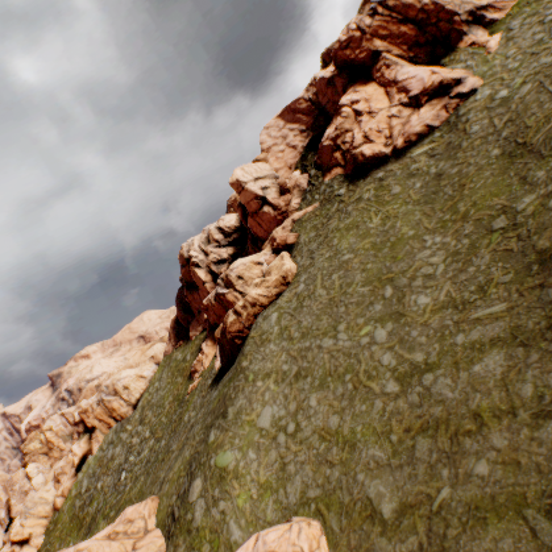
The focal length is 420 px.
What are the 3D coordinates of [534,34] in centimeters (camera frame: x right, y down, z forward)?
(1936, -1846, 3453)

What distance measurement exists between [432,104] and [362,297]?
1933 cm

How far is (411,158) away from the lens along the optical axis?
1424 inches

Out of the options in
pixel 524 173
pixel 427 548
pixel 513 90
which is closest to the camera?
pixel 427 548

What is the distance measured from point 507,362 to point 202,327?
4456cm

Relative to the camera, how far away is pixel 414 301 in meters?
25.5

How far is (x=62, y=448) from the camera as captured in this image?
66904mm

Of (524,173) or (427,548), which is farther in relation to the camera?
(524,173)

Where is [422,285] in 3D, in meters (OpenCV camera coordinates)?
(8.27, 0.49, 25.88)

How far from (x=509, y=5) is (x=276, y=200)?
2747 centimetres

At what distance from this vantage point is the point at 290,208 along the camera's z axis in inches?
1834

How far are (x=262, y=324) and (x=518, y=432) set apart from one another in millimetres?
21028

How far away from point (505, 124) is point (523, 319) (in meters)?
16.6

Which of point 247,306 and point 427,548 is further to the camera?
point 247,306

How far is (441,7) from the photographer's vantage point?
134ft

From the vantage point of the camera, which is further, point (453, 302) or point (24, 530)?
point (24, 530)

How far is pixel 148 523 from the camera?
2918 cm

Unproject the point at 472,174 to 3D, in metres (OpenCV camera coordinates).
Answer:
(12.41, -6.61, 28.98)

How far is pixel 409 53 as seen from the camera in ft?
139

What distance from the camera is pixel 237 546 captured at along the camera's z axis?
22199mm

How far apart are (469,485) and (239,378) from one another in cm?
1821

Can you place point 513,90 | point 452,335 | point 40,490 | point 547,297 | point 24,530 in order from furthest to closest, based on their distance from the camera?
1. point 40,490
2. point 24,530
3. point 513,90
4. point 452,335
5. point 547,297

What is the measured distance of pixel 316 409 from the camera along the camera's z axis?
2519cm
